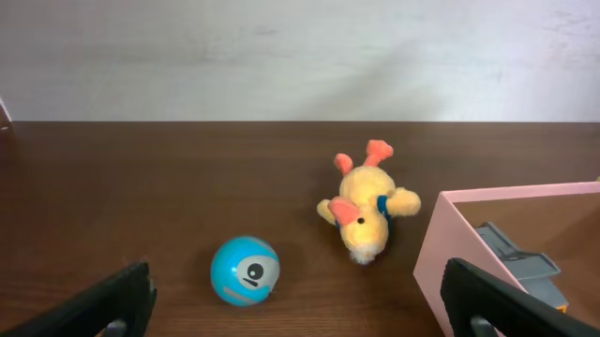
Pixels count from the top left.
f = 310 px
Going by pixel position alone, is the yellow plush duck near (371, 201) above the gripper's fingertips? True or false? True.
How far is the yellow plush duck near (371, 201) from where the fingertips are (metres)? approx 0.244 m
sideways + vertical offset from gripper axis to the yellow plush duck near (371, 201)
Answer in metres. Right 0.076 m, then down 0.103 m.
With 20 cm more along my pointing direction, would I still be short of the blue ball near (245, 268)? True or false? False.
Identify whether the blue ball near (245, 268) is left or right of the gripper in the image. Left.
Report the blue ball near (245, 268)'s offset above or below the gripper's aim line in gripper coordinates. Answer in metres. Down 0.104 m.
